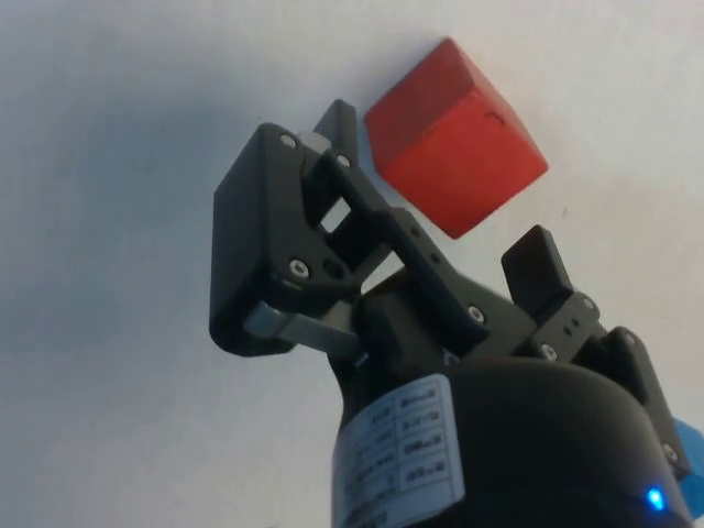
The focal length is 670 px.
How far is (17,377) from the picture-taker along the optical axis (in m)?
0.37

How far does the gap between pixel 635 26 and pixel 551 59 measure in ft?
0.12

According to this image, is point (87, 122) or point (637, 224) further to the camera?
point (637, 224)

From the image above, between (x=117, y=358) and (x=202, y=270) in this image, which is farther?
(x=117, y=358)

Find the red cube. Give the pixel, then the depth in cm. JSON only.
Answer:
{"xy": [454, 138], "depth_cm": 24.8}

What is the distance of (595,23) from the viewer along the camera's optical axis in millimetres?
277

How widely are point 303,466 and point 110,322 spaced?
0.17 meters

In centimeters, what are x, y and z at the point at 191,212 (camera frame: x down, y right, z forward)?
(-3.0, -7.7, 31.6)

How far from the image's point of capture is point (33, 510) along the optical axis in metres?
0.45

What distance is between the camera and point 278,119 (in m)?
0.29

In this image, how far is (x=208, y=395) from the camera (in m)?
0.40

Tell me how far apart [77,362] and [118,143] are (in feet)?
0.46

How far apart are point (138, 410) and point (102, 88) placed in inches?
7.93

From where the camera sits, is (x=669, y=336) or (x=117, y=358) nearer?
(x=117, y=358)

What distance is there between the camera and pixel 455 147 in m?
0.25

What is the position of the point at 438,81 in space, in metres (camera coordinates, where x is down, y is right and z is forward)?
(-0.075, 0.033, 0.260)

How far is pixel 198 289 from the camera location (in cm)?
34.6

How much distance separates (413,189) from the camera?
26.1cm
